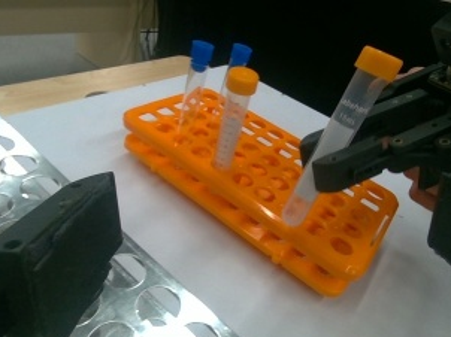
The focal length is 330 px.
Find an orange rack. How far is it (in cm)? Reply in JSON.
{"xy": [324, 249], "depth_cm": 22.3}
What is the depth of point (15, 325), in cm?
6.0
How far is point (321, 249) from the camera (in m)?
0.223
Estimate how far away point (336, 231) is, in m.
0.240
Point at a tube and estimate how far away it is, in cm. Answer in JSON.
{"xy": [378, 66], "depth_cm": 15.9}
